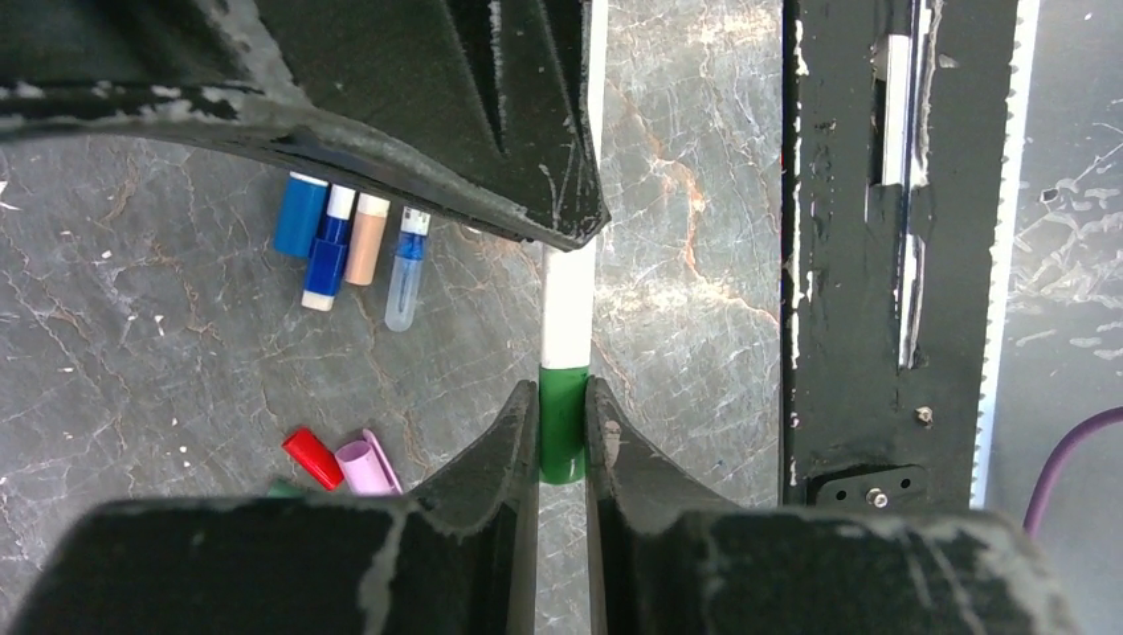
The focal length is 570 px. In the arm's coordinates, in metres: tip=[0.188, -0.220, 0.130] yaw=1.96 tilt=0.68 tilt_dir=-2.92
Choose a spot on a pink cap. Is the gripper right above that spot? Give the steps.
Pink cap: pixel (360, 457)
Going straight down, the gripper lands at: (530, 303)
Offset right in the picture ≈ -0.078 m
Offset up in the picture ≈ -0.061 m
Picture right, in the arm's axes = (cos(yaw), sin(yaw)) = (cos(1.96), sin(1.96)) = (-0.379, 0.925)
Picture up, in the arm's axes = (-sin(yaw), cos(yaw)) = (-0.925, -0.379)
Move = offset right × picture right + offset up × picture up = -0.078 × (-0.379, 0.925) + (-0.061) × (-0.925, -0.379) = (0.086, -0.049) m
New position = tip + move = (0.188, -0.220) + (0.086, -0.049) = (0.274, -0.269) m
Length of the move = √(0.086² + (-0.049)²) = 0.099 m
Lined up (within 0.02 m)? 0.099 ≥ 0.02, so no
